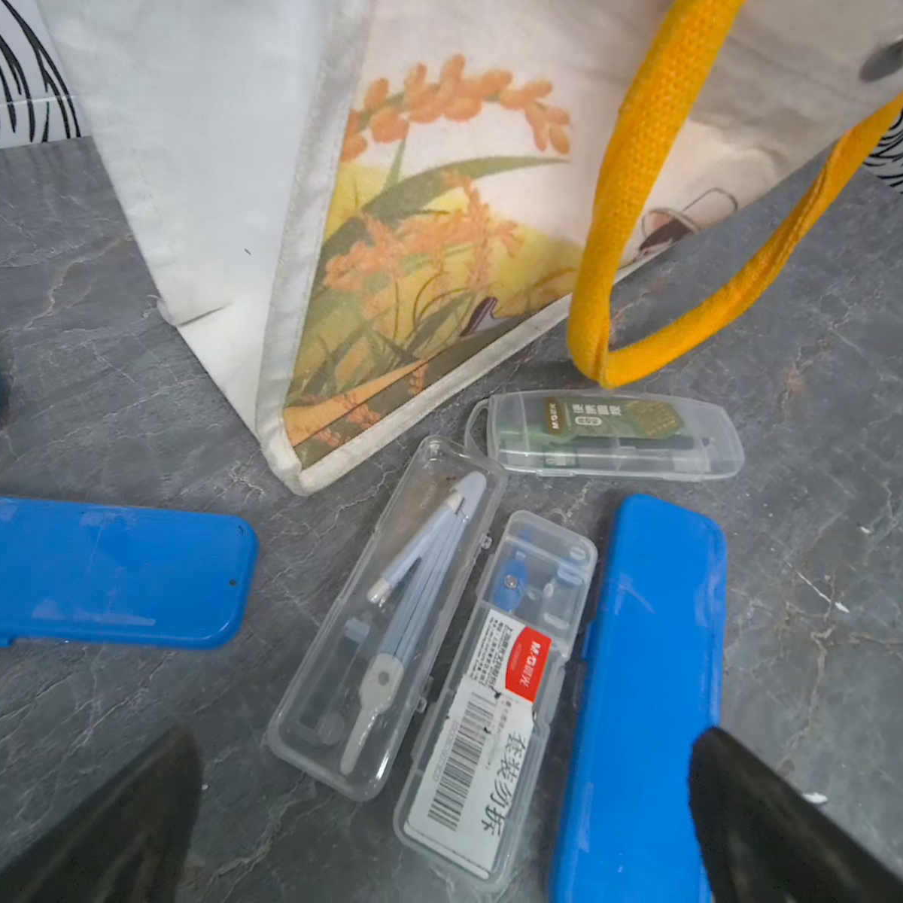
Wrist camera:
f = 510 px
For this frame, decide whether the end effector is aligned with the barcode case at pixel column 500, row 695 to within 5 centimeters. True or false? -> false
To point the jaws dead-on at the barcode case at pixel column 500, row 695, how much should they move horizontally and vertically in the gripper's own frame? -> right 1.9 centimeters, then down 7.2 centimeters
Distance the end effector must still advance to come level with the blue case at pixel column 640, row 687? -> ~7.4 centimeters
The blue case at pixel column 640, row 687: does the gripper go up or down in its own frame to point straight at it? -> down
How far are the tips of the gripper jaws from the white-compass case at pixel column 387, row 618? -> ~11.2 centimeters
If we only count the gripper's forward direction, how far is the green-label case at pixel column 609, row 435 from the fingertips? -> ~16.7 centimeters
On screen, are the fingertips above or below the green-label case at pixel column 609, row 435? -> below
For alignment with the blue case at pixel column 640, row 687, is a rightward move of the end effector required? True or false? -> true
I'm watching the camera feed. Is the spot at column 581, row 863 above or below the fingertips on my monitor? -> below
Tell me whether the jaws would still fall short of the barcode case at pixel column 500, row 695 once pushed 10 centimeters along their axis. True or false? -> false
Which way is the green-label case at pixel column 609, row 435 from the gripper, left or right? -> right
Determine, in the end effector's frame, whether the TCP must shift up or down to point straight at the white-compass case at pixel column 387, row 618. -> down
